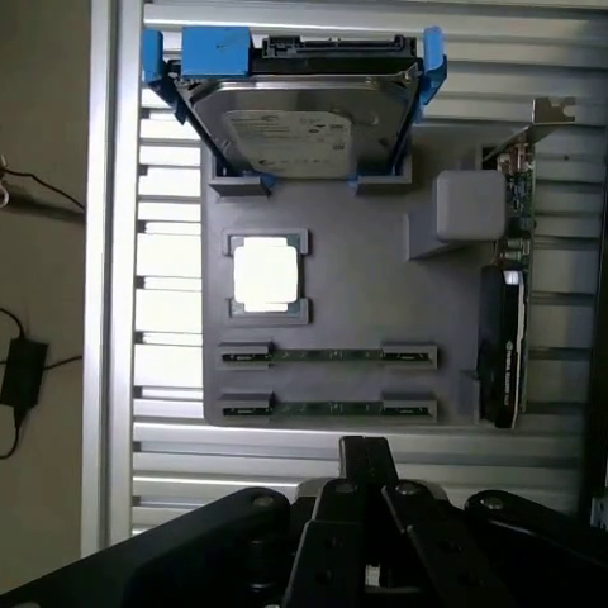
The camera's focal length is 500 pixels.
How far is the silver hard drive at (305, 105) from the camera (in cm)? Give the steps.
Physical size ≈ 11.1 cm
Endpoints: (170, 104), (424, 106)
Apparent size = √((424 - 170)² + (106 - 104)²) = 254 px
Depth = focal length · physical size / apparent size = 500 · 11.1 / 254 = 21.9 cm
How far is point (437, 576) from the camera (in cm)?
7.5
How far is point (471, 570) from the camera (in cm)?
7.7
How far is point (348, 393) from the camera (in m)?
0.348
